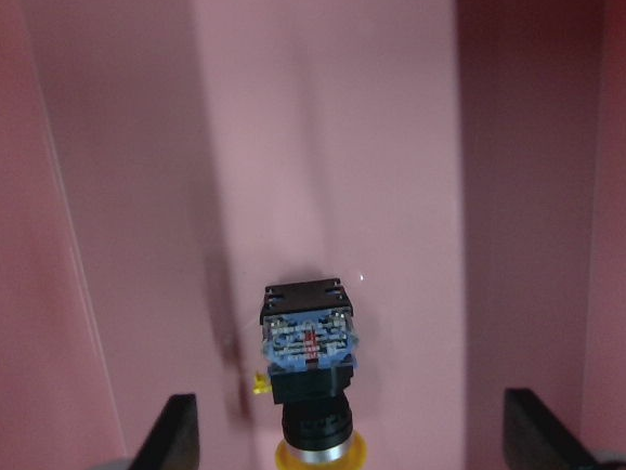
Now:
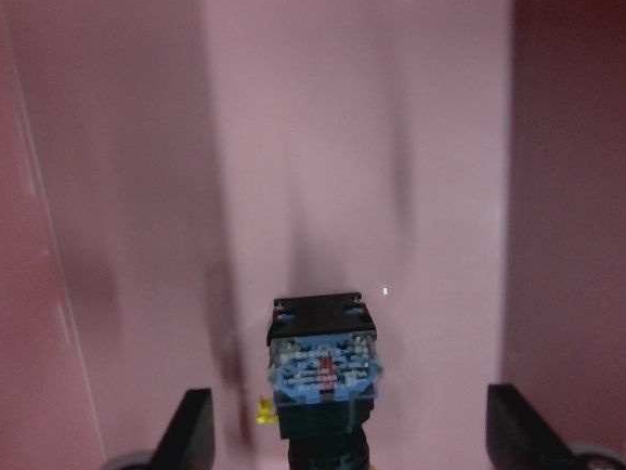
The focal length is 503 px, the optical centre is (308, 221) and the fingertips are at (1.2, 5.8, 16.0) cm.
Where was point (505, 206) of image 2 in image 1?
[460, 198]
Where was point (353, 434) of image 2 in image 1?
[336, 398]
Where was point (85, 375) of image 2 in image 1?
[102, 358]
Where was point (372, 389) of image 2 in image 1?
[350, 357]
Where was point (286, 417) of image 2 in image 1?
[278, 384]
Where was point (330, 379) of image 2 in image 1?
[314, 349]
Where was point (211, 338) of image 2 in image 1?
[212, 322]
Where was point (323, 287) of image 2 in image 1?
[307, 275]
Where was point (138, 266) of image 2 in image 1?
[147, 262]
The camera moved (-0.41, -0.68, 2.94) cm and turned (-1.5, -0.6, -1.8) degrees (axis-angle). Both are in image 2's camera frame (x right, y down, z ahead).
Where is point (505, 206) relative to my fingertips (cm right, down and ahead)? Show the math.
In image 1: (460, 198)
Lens distortion: small
Without the rotation = (460, 198) rotated by (1.5, 0.6, 1.8) degrees = (467, 190)
Shift in x = 467 − 505 = -38 px
Pixels from centre = 467 − 308 = 159 px
Depth = (focal length × move right − pixels from centre × move ahead) / shift = (503 × (-0.41) − 159 × 2.94) / (-38) = (-206.23 − 467.46) / (-38) = -673.69 / (-38) = 17.7 cm
Right of the camera = (x − centre x) × depth / focal length = (505 − 308) × 17.7 / 503 = 6.9 cm
Down from the camera = (y − centre y) × depth / focal length = (206 − 221) × 17.7 / 503 = -0.5 cm
Offset = (right, down, depth) − fingertips = (6.9, -0.5, 17.7) − (1.2, 5.8, 16.0) = (5.7, -6.3, 1.7) cm
Would the fingertips close on that exact spot? no
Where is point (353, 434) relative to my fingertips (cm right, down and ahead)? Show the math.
In image 1: (336, 398)
Lens distortion: small
Without the rotation = (336, 398) rotated by (1.5, 0.6, 1.8) degrees = (336, 384)
Shift in y = 384 − 434 = -50 px
Pixels from centre = 384 − 221 = 163 px
Depth = (focal length × move down − pixels from centre × move ahead) / shift = (503 × (-0.68) − 163 × 2.94) / (-50) = (-342.04 − 479.22) / (-50) = -821.26 / (-50) = 16.4 cm
Right of the camera = (x − centre x) × depth / focal length = (353 − 308) × 16.4 / 503 = 1.5 cm
Down from the camera = (y − centre y) × depth / focal length = (434 − 221) × 16.4 / 503 = 6.9 cm
Offset = (right, down, depth) − fingertips = (1.5, 6.9, 16.4) − (1.2, 5.8, 16.0) = (0.3, 1.1, 0.4) cm
Would the fingertips close on that exact spot? maybe
